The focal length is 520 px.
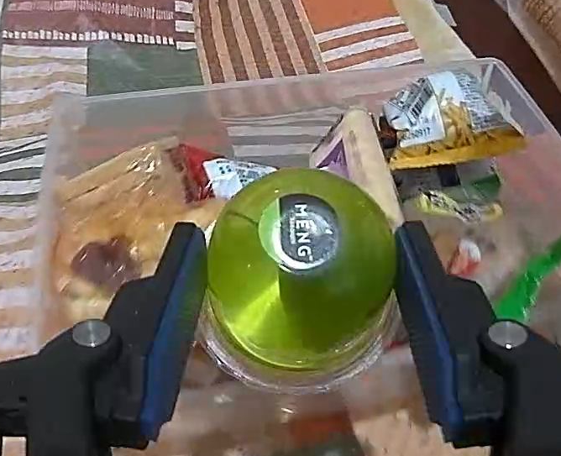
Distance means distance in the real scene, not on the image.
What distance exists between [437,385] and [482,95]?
19.9 cm

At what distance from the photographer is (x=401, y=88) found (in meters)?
0.27

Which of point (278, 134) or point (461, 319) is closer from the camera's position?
point (461, 319)

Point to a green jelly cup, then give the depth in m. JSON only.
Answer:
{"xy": [301, 283], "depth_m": 0.104}

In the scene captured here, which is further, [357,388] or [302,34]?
[302,34]

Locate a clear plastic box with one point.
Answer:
(511, 91)

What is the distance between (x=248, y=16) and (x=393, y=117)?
0.34 meters

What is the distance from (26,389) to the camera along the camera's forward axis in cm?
7.1

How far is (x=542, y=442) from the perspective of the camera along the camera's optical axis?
6.1 centimetres

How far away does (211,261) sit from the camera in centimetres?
11.7

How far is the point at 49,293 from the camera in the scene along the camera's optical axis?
17.9 centimetres

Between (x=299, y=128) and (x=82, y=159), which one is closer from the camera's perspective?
(x=82, y=159)

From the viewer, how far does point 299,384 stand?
121mm

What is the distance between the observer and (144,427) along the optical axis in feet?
0.24

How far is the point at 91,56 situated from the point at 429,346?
448mm

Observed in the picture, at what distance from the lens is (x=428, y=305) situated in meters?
0.09

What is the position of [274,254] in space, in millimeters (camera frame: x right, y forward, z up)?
(-1, 104, -5)

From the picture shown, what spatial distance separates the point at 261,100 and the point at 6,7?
13.54 inches

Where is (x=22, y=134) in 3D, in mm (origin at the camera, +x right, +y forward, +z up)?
(-220, 395, 69)
